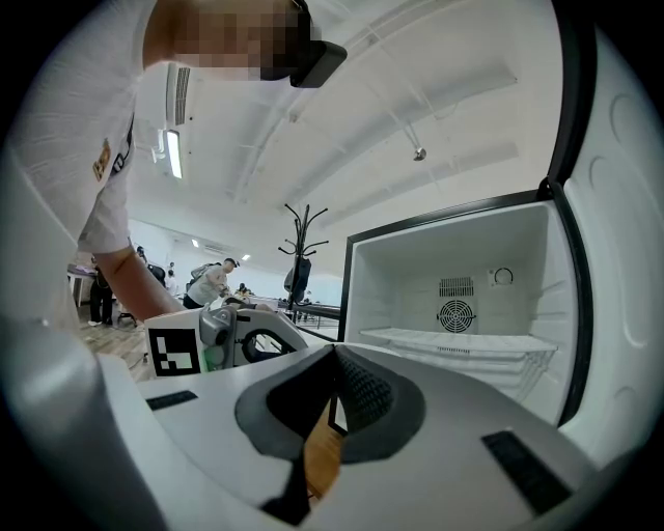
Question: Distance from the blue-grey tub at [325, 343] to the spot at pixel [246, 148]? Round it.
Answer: I'd need a view that shows the blue-grey tub, and this one doesn't.

